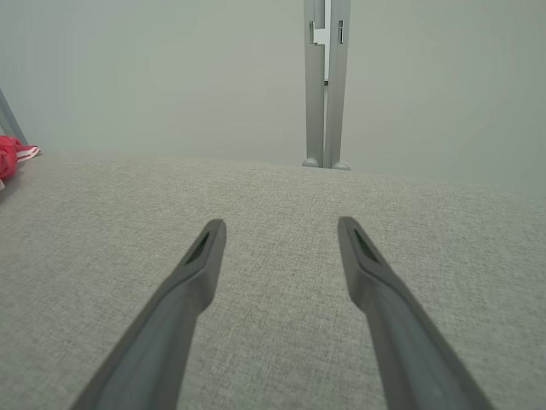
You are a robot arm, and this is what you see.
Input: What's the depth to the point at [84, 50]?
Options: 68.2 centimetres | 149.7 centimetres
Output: 68.2 centimetres
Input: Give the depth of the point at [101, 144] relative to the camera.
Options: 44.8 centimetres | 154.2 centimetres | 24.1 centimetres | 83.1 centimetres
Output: 83.1 centimetres
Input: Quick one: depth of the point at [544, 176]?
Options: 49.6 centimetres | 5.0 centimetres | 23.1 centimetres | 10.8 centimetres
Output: 49.6 centimetres
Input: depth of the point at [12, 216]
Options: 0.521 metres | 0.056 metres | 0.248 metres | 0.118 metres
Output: 0.248 metres
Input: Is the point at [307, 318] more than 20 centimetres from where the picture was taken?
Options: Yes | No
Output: No
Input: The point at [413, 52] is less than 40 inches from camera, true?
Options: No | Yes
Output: Yes
